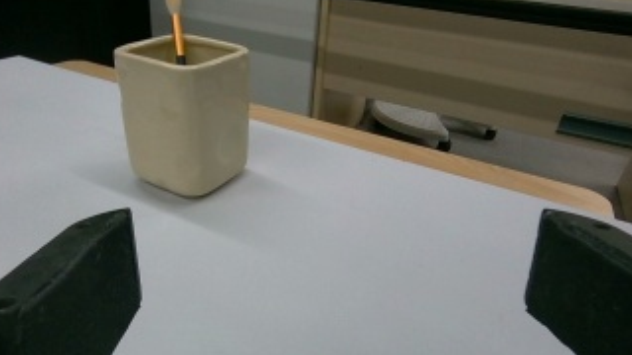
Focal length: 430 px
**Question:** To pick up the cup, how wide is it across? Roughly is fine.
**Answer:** Close to 94mm.

